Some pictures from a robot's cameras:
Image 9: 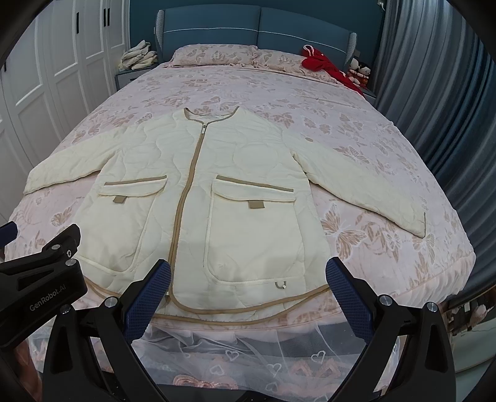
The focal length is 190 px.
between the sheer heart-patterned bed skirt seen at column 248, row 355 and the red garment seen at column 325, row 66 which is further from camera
the red garment
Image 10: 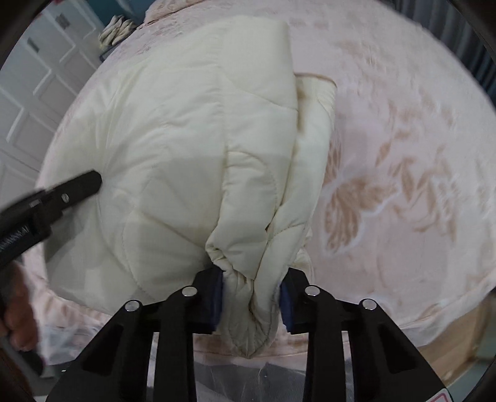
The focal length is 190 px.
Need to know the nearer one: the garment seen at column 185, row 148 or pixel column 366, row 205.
the garment seen at column 185, row 148
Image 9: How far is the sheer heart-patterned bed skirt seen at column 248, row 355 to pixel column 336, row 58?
around 2263 mm
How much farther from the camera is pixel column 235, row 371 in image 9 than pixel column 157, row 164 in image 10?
110 mm
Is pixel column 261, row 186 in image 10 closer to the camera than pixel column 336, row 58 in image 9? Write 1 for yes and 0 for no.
1
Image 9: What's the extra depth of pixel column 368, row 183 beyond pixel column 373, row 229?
around 84 mm
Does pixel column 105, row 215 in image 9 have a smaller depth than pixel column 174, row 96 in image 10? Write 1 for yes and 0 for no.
0
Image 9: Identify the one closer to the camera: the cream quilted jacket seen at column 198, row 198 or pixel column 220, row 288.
pixel column 220, row 288
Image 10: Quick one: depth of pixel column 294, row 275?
around 90 mm
